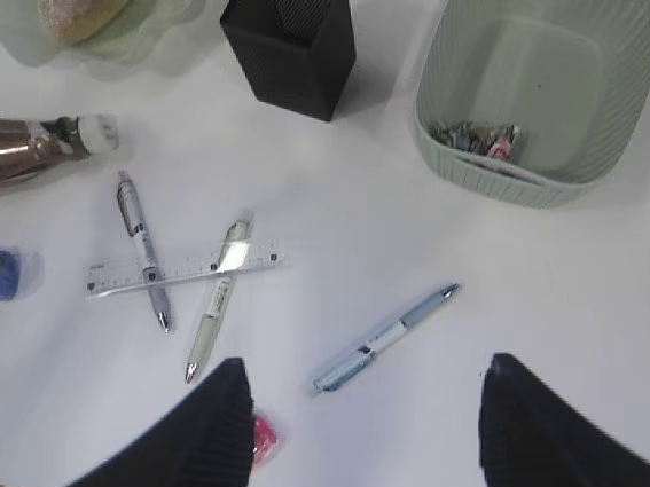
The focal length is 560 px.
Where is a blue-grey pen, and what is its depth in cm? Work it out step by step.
Location: (365, 354)
Opposite edges: (314, 392), (459, 286)
Size in the image = √((459 − 314)² + (392 − 286)²) = 180 px
Actual size ≈ 14.0 cm
Depth = focal length × actual size ÷ size in the image = 560 × 14.0 ÷ 180 = 43.6 cm
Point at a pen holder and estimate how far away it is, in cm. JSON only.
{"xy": [291, 45], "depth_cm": 39.9}
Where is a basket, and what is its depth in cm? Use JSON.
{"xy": [562, 69], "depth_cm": 49.7}
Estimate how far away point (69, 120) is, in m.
0.473
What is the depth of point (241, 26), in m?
0.434
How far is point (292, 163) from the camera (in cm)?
49.2
